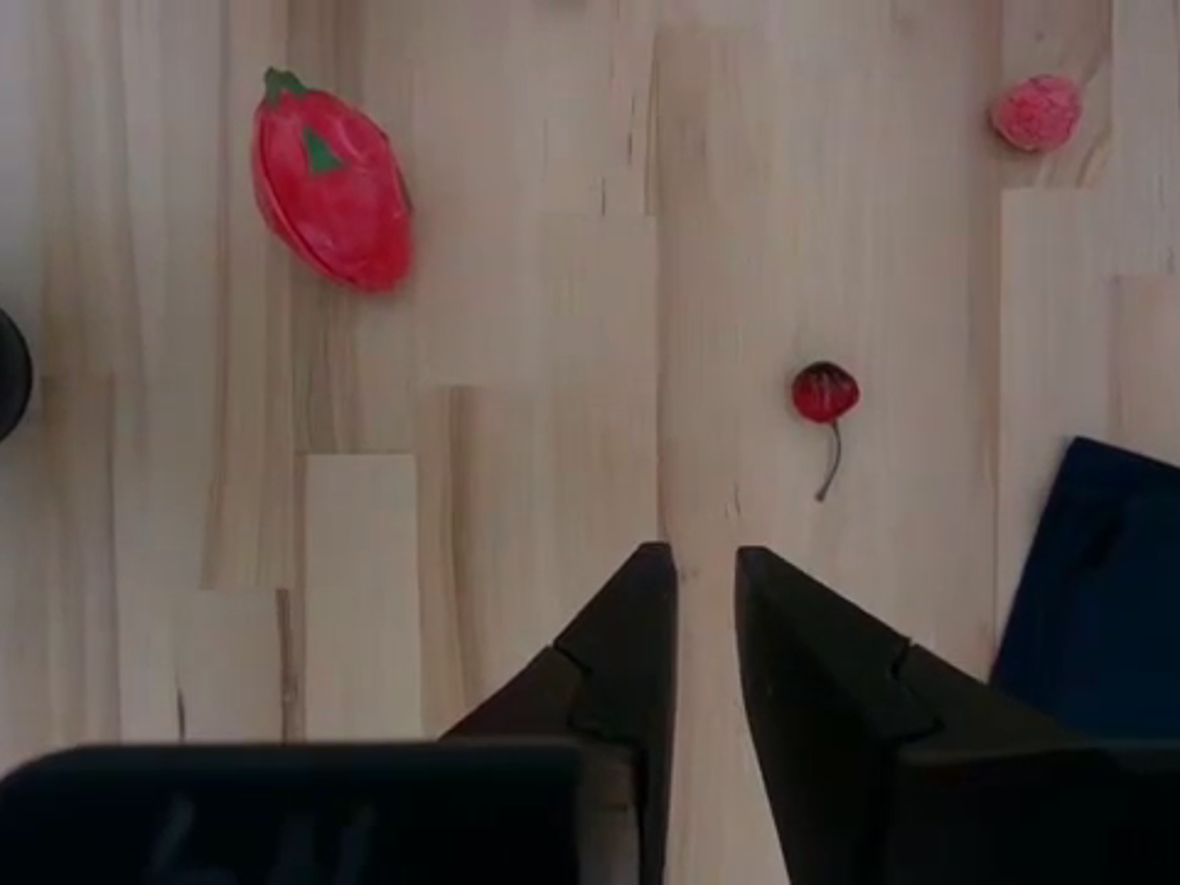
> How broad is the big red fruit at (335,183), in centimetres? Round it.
5 cm.
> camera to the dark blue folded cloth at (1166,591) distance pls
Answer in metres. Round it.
0.31 m.
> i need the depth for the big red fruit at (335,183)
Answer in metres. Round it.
0.26 m.
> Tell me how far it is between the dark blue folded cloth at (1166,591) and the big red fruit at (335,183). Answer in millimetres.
345 mm.
